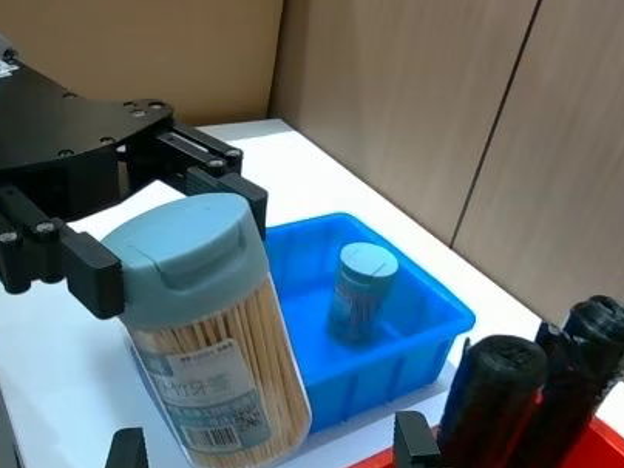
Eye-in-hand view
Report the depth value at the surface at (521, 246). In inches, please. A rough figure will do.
The camera is 25 in from the surface at (521, 246).
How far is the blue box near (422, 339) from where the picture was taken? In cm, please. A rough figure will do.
The depth is 46 cm.
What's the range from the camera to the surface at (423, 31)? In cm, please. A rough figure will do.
Maybe 69 cm.
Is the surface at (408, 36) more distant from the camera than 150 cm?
Nope
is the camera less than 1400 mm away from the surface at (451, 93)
Yep
